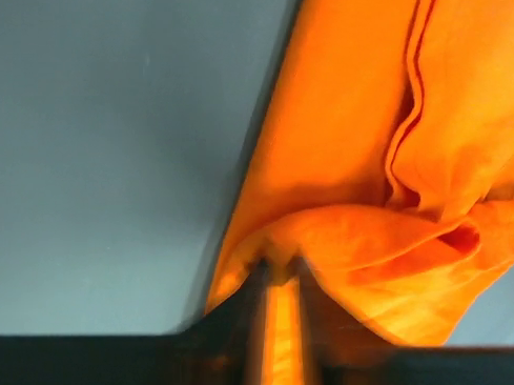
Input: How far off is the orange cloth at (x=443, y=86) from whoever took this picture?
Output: ~5.9 in
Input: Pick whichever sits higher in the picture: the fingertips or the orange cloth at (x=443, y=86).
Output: the orange cloth at (x=443, y=86)
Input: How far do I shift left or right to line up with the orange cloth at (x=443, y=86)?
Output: right 2.3 in
